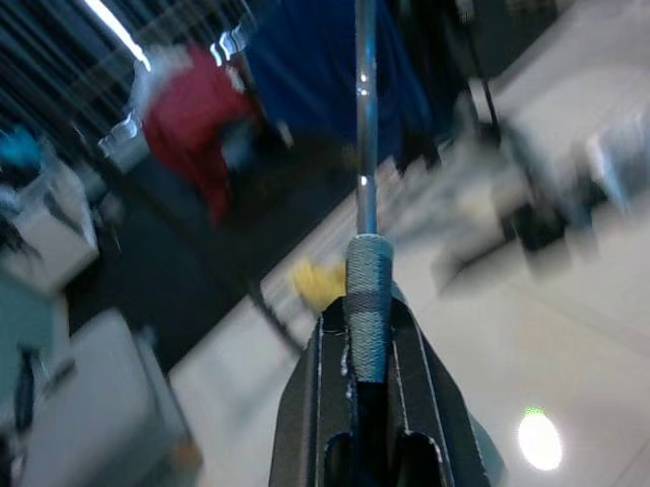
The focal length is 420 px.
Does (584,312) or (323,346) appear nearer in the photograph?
(323,346)

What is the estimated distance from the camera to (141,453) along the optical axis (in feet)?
2.999

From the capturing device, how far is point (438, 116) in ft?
3.584

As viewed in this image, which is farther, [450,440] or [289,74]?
[289,74]

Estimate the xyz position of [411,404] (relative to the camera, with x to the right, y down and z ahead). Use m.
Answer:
(0.014, 0.027, 0.069)

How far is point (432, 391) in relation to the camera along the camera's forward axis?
7.2 cm

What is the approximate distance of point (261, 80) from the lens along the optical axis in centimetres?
101.1

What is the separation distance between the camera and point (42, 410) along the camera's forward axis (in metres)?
1.003

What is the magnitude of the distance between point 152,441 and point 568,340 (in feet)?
3.075

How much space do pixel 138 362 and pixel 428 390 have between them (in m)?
1.097

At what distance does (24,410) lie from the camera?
1002 mm

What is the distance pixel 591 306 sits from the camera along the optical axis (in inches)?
34.51

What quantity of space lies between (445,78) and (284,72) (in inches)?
15.62

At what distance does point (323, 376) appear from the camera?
7.4cm

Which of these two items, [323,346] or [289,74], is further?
[289,74]

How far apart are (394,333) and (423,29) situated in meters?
1.020

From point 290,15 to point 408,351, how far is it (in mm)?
928

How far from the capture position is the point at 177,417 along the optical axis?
100.8 centimetres

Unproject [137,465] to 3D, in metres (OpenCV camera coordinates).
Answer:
(-0.433, 0.504, 0.918)

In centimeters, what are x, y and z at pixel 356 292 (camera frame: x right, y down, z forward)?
(0.6, 1.1, 8.6)

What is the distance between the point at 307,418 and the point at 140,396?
100.4 cm
